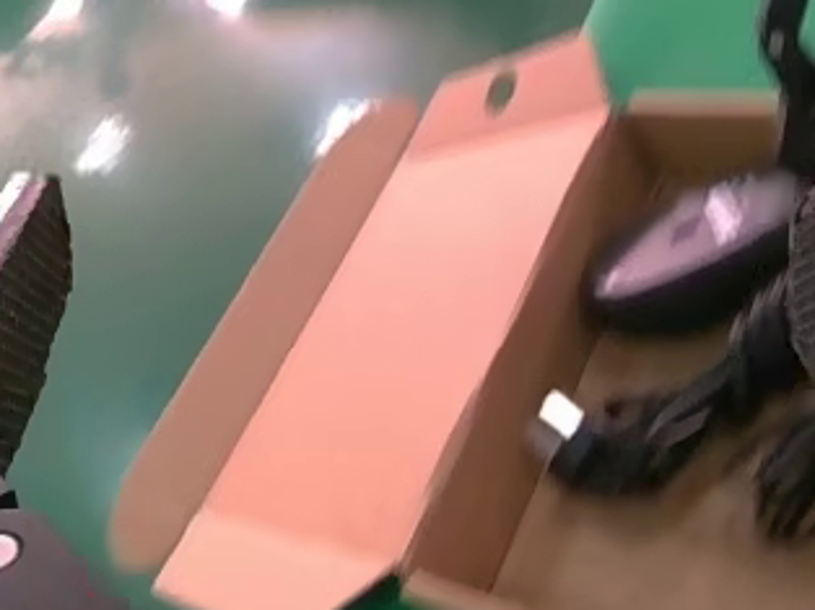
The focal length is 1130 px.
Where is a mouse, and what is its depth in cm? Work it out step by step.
Pixel: (691, 247)
Opposite edges: (663, 208), (738, 300)
Apparent span = √((738 - 663)² + (300 - 208)²) = 119 px
Actual span ≈ 5.2 cm
Distance = focal length × actual span / apparent span = 1130 × 5.2 / 119 = 49.4 cm
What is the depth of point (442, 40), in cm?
204.7
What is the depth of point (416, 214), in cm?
60.3
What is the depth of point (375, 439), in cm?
49.8
